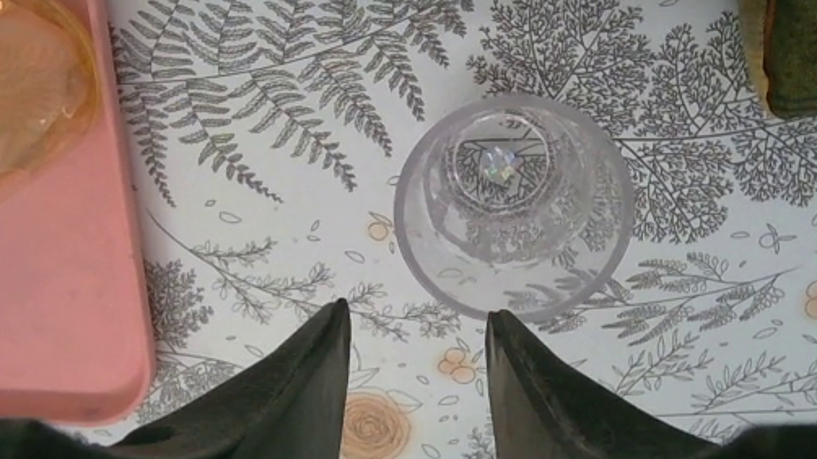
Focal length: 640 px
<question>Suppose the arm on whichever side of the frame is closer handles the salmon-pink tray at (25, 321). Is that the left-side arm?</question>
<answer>yes</answer>
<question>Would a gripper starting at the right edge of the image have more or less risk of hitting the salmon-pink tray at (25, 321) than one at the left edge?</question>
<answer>less</answer>
